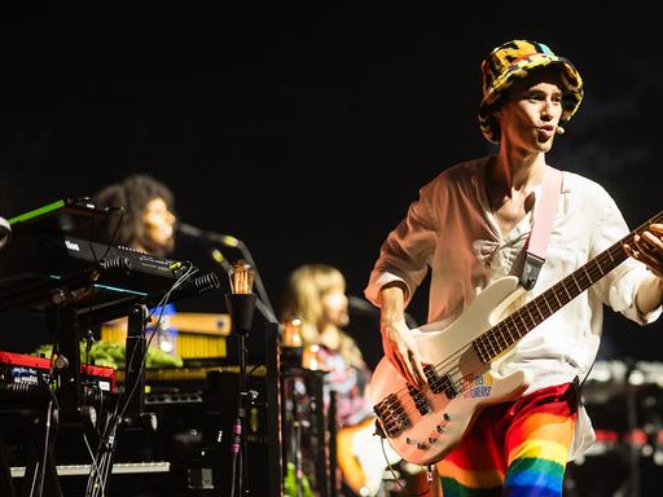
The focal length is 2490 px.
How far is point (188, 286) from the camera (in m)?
8.90
